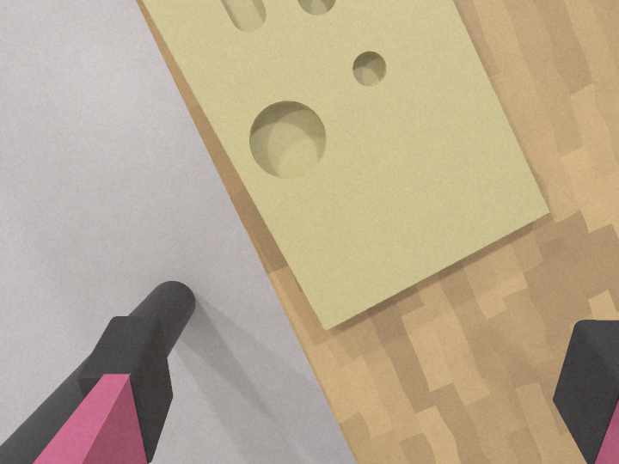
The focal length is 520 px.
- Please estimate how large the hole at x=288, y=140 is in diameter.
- 4 cm.
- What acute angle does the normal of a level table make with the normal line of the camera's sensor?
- 9°.
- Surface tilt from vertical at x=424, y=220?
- 90°.
